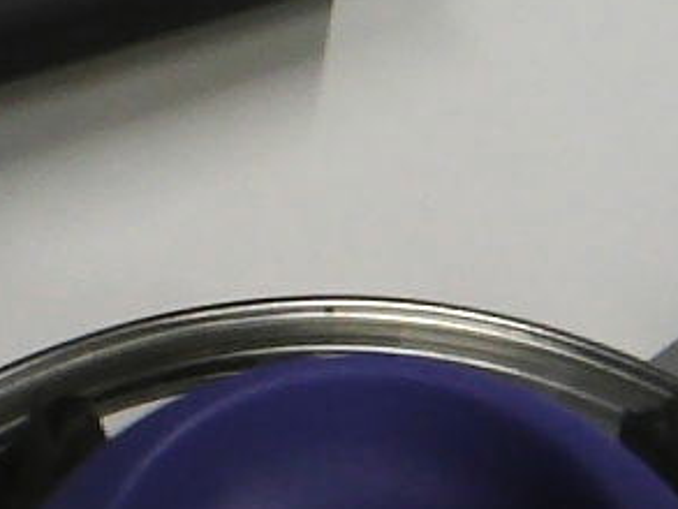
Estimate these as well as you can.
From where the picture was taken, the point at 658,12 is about 61.0 cm away.
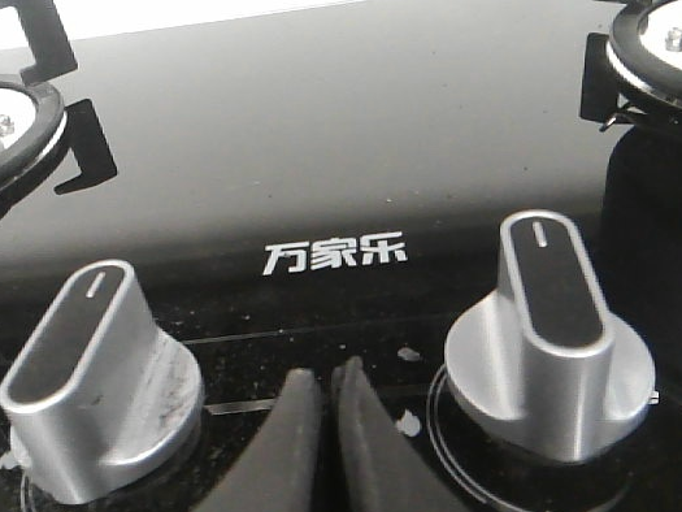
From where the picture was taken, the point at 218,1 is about 51.9 cm away.
